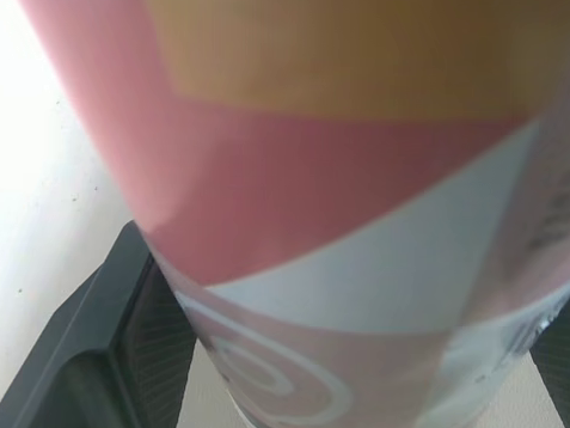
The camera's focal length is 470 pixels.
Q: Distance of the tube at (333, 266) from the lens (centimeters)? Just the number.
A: 5.4
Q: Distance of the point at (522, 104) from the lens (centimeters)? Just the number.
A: 4.0
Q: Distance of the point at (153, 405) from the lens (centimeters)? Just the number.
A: 6.6
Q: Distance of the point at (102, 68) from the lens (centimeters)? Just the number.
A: 4.8
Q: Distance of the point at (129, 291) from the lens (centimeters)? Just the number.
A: 6.3
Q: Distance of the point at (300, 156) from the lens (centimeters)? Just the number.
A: 4.5
